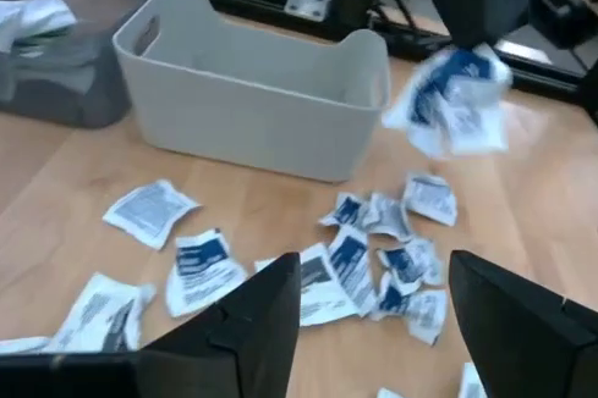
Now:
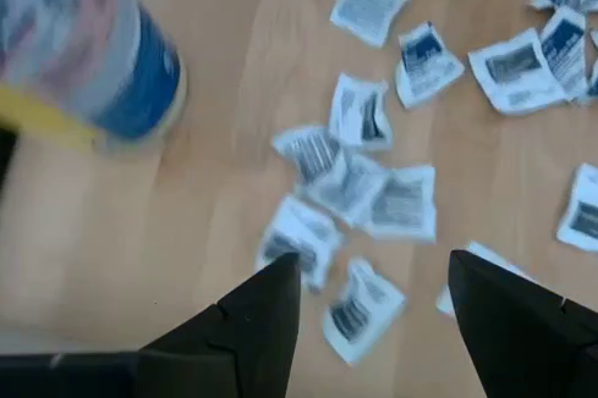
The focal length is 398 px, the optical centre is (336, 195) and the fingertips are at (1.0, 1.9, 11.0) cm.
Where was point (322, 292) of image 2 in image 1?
out of view
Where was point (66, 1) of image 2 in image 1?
out of view
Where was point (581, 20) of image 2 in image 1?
[363, 237]
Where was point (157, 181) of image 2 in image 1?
out of view
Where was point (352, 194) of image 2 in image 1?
out of view
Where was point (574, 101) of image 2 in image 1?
[367, 317]
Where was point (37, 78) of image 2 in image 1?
out of view
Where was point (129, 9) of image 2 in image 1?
out of view
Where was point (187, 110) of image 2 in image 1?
out of view
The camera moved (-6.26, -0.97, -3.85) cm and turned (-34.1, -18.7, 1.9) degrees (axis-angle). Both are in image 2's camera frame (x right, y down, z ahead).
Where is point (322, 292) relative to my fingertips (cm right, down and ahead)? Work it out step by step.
Match in image 1: out of view, so can't triangulate
Depth by eye ≈ 26.0 cm
Right of the camera = (x - centre x) * depth / focal length = (322 - 336) * 26.0 / 398 = -0.9 cm
Down from the camera = (y - centre y) * depth / focal length = (292 - 195) * 26.0 / 398 = 6.3 cm
Offset = (right, down, depth) - fingertips = (-0.9, 6.3, 26.0) - (1.0, 1.9, 11.0) = (-1.9, 4.4, 15.0) cm
Between the fingers? no
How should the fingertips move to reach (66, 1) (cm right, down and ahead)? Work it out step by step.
Match in image 1: out of view, so can't triangulate
Depth by eye ≈ 17.0 cm
Right of the camera ≈ -11.7 cm
Down from the camera ≈ -8.4 cm
Offset = (right, down, depth) - fingertips = (-11.7, -8.4, 17.0) - (1.0, 1.9, 11.0) = (-12.7, -10.3, 6.0) cm
Between the fingers? no
